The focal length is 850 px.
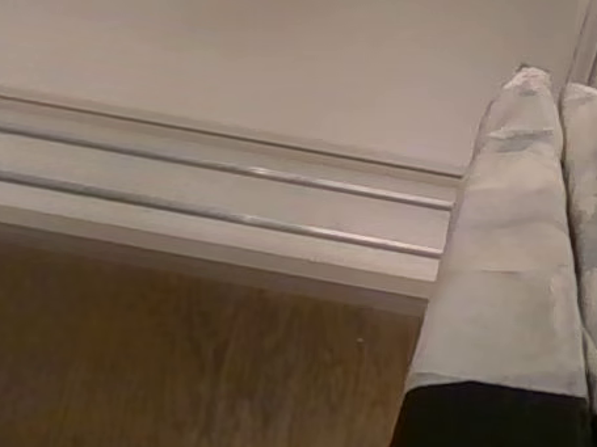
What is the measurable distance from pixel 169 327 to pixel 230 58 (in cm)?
23.3

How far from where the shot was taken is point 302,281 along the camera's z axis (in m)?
0.733

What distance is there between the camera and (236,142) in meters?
0.729

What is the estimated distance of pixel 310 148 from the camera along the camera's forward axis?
717 millimetres

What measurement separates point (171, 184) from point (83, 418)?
0.649 feet

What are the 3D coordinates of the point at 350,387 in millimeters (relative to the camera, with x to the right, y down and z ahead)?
(45, 134, 712)

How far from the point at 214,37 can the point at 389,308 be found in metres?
0.281

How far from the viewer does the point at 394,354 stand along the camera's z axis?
717mm

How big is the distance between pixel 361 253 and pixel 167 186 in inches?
6.66

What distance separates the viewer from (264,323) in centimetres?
73.9

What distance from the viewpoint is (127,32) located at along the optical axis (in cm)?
76.8

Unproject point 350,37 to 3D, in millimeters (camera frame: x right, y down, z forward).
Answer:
(46, -165, 741)

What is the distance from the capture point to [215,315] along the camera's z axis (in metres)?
0.746

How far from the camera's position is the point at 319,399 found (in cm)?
71.2

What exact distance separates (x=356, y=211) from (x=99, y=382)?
0.249 m

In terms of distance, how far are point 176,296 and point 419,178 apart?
0.230m

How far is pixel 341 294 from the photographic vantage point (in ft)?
2.409

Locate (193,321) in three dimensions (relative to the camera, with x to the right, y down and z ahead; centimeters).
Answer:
(-8.4, 8.1, 74.7)
